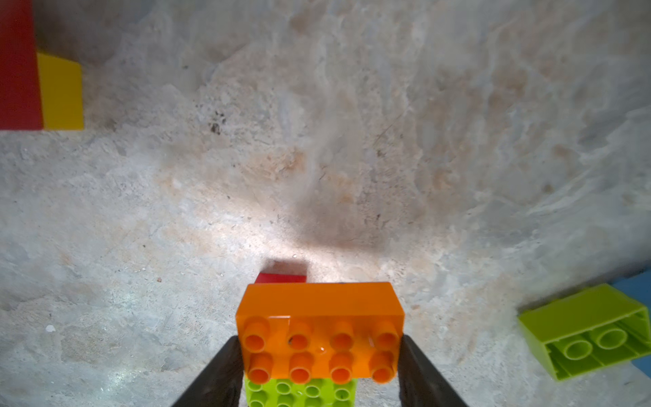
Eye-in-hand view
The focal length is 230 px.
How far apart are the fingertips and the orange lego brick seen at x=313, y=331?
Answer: 1.4 centimetres.
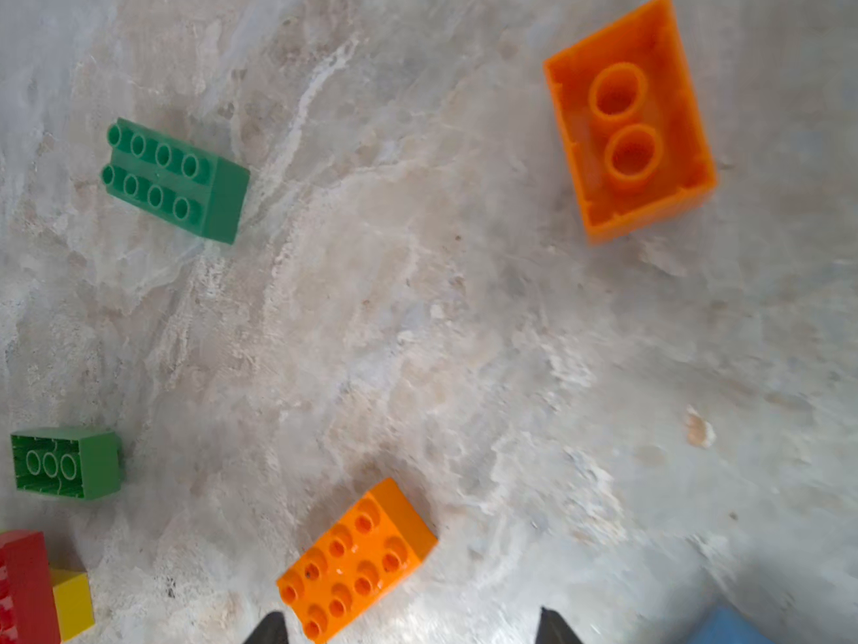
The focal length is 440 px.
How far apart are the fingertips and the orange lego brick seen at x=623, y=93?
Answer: 14.6 centimetres.
